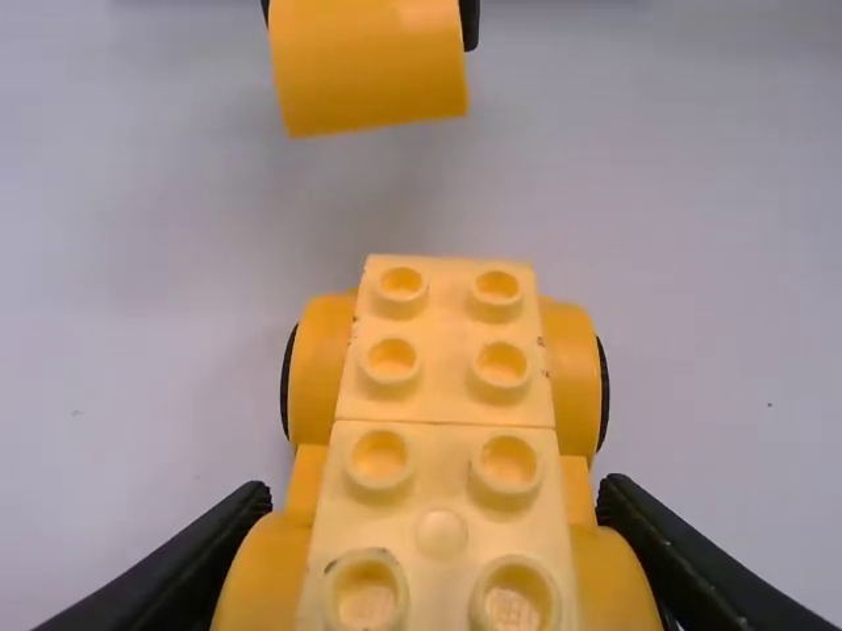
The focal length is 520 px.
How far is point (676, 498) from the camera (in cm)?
10.7
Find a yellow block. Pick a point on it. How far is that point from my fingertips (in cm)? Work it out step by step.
Where the fingertips would meet: at (434, 506), depth ≈ 9.5 cm
Yellow block: at (370, 62), depth ≈ 8.6 cm
Ahead = object depth - fingertip depth = 8.6 - 9.5 = -0.9 cm
Right of the fingertips ≈ -1.1 cm
Down from the fingertips ≈ -7.8 cm
Straight-line distance = √(ahead² + right² + down²) = √((-0.9)² + (-1.1)² + (-7.8)²) = 7.9 cm
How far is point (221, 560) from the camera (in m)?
0.07
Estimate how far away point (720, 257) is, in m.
0.16
